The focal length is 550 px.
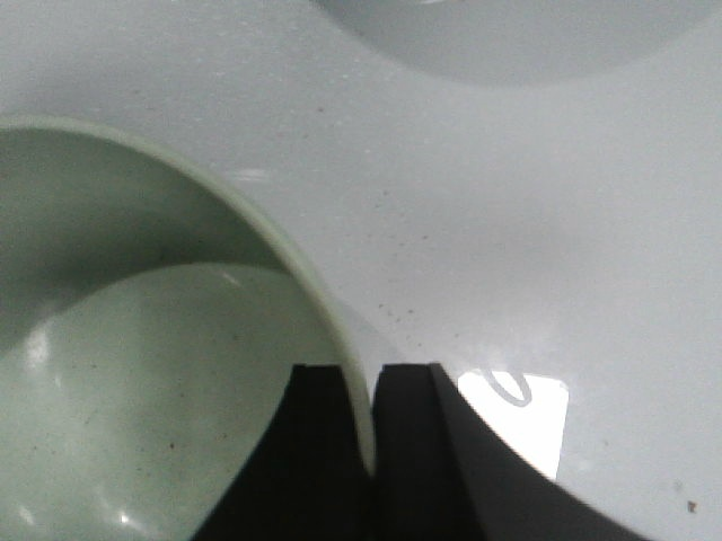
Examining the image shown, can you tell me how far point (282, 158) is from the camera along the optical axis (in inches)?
7.28

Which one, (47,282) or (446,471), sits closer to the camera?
(446,471)

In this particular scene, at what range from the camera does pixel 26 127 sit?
0.123 metres

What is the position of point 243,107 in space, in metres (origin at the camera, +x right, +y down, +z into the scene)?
(-0.038, -0.050, 0.185)

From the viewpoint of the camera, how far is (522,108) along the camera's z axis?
178 millimetres

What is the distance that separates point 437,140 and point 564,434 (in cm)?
10.6

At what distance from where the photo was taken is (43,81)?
18.9 centimetres

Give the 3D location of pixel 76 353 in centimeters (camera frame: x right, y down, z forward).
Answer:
(-8.0, 2.7, 16.0)

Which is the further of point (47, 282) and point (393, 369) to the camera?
point (47, 282)

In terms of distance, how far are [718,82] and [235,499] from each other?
0.598 feet

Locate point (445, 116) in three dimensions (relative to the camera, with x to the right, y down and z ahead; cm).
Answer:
(2.8, -4.6, 18.0)

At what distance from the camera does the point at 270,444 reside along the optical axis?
0.282 ft

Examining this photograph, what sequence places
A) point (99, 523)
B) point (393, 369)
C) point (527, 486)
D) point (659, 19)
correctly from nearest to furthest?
point (527, 486)
point (393, 369)
point (99, 523)
point (659, 19)

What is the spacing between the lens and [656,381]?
18.1 cm

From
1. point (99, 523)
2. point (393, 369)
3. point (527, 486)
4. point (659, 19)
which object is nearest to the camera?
point (527, 486)

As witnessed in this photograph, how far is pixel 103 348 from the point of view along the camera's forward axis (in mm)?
161

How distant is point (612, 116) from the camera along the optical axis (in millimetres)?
176

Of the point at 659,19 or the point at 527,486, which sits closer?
the point at 527,486

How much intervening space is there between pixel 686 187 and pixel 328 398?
0.464 ft

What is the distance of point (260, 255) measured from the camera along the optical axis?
0.163 metres

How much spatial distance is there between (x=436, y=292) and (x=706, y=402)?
0.307ft

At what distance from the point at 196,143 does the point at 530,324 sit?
126 millimetres

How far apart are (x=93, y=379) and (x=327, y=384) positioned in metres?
0.091
